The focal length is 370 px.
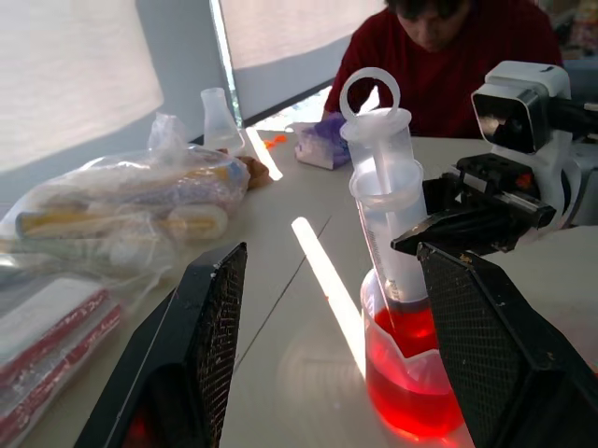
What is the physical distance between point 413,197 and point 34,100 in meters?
0.790

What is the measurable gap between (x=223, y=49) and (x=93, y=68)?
1.391 feet

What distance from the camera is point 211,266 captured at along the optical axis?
0.249 ft

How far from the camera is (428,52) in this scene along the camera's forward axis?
2.962 feet

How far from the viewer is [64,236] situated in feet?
1.529

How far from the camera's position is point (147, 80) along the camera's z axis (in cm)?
90.7

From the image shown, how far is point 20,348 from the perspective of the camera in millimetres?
311

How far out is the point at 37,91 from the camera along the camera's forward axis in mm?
708

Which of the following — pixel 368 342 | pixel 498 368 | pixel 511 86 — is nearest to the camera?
pixel 498 368

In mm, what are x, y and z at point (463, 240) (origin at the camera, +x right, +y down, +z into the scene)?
(94, 9, 209)

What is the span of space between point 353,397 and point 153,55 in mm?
916

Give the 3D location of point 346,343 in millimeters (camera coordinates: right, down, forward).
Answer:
(47, 115, 358)

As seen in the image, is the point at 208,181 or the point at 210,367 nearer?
the point at 210,367

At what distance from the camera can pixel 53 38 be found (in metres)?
0.718

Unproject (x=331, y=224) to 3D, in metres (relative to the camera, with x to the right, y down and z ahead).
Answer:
(0.048, 0.001, 0.534)

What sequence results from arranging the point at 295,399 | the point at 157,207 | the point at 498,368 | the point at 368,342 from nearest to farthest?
the point at 498,368 < the point at 368,342 < the point at 295,399 < the point at 157,207

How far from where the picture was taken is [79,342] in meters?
0.348

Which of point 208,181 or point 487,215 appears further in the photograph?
point 208,181

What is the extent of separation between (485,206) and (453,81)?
808 mm

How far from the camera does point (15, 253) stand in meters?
0.462

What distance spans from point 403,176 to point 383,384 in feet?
0.493

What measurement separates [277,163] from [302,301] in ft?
1.254

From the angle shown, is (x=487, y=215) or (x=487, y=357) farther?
(x=487, y=215)
